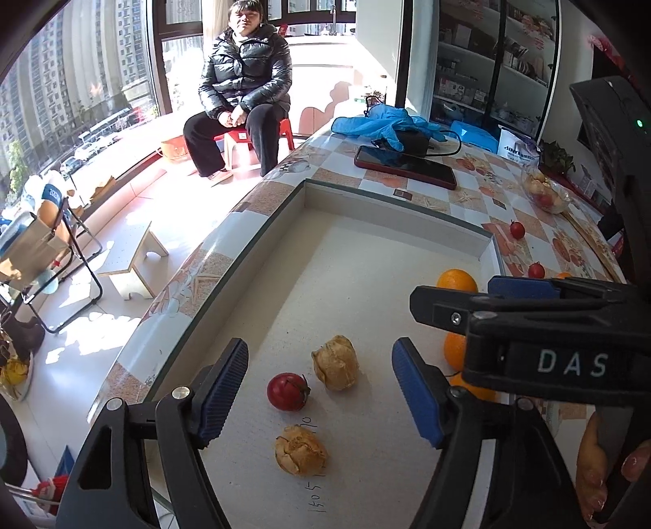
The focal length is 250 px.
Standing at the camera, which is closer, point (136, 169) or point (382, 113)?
point (382, 113)

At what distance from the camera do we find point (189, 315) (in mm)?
175

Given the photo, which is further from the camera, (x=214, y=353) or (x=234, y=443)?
(x=214, y=353)

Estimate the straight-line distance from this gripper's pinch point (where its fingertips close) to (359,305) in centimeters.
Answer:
6.6

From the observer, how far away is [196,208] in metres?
1.188

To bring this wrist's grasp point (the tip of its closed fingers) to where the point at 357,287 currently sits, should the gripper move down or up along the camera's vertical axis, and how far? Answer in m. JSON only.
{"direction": "up", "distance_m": 0.028}

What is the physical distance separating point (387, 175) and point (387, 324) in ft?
0.800

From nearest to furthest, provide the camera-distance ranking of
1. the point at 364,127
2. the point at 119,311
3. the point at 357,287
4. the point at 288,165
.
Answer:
the point at 357,287 < the point at 288,165 < the point at 364,127 < the point at 119,311

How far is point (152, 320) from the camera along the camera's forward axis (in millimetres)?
170

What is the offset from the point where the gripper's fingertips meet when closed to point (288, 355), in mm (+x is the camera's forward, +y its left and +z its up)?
(29, 20, -17)

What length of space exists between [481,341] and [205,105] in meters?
1.462

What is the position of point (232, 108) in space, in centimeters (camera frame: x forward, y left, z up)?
(102.5, 45.2, 88.5)

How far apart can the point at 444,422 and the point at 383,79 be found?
139.1cm

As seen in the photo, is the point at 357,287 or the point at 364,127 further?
the point at 364,127

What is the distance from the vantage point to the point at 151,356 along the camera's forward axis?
151 millimetres

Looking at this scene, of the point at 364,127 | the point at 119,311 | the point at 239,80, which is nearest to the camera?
the point at 364,127

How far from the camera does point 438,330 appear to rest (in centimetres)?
17.4

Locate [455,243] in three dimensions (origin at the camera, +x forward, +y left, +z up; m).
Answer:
(0.228, -0.140, 0.035)

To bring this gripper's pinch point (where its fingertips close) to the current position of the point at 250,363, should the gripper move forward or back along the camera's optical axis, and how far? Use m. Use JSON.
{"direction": "forward", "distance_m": 0.024}

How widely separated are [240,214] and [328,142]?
0.237 meters

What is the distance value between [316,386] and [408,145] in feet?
1.318

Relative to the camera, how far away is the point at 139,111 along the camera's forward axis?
120.6 centimetres

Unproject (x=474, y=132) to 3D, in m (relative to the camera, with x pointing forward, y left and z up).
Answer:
(1.061, -0.897, 0.844)

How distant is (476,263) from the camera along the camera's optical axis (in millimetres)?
221

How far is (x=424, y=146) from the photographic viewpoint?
1.204 feet

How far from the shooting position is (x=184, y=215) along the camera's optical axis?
3.773 feet

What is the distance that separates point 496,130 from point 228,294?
6.497 ft
